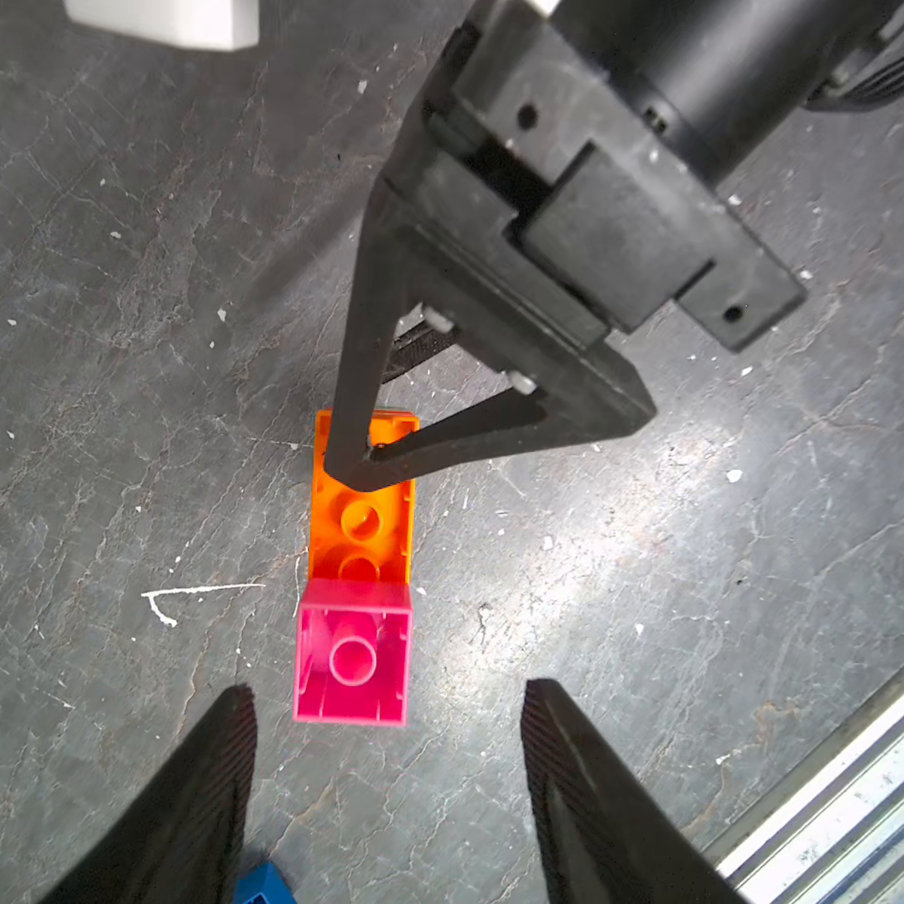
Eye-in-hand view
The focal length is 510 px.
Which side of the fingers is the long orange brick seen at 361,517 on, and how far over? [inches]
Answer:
Left: 0.3 inches.
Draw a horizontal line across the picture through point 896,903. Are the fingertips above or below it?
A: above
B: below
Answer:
A
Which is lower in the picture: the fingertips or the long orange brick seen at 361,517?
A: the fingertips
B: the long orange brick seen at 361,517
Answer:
A
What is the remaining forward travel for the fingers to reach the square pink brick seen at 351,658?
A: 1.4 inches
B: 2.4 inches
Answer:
A
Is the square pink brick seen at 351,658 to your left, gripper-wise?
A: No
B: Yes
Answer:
B
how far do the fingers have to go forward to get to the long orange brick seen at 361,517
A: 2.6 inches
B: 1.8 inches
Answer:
A
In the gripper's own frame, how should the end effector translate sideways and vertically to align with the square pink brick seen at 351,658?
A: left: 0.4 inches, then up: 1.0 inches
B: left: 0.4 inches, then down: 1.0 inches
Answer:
B
